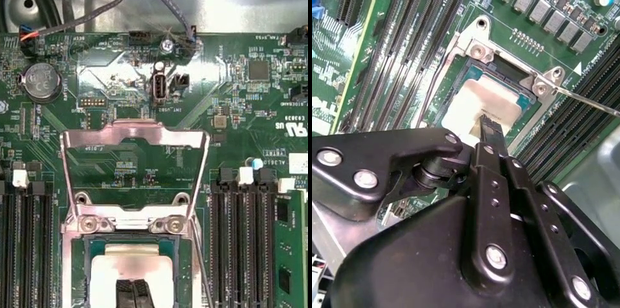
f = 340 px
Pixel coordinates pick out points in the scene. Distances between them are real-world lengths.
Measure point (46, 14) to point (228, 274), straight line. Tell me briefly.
Around 18.4 cm.

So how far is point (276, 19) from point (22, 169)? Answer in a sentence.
My estimate is 17.7 cm.

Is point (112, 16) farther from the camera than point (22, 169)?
yes

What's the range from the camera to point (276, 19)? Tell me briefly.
21.6 cm or so.

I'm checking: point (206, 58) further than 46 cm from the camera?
no

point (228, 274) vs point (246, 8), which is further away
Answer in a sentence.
It's point (246, 8).

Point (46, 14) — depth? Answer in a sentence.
It's about 20.0 cm away.

